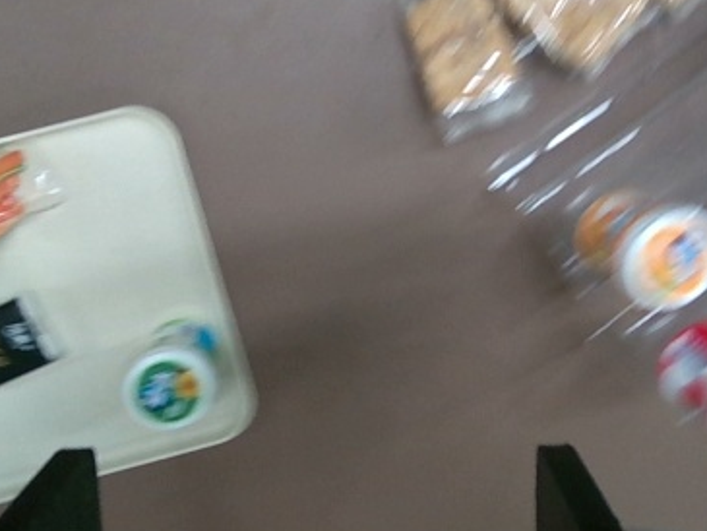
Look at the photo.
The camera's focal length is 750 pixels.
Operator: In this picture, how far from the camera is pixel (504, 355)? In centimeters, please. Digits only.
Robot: 60.8
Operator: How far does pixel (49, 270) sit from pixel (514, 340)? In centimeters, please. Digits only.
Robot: 36.3
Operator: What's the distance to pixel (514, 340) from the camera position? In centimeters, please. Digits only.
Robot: 60.6
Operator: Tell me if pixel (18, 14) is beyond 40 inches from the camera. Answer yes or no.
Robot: no
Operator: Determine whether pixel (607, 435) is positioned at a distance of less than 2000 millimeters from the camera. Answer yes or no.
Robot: yes
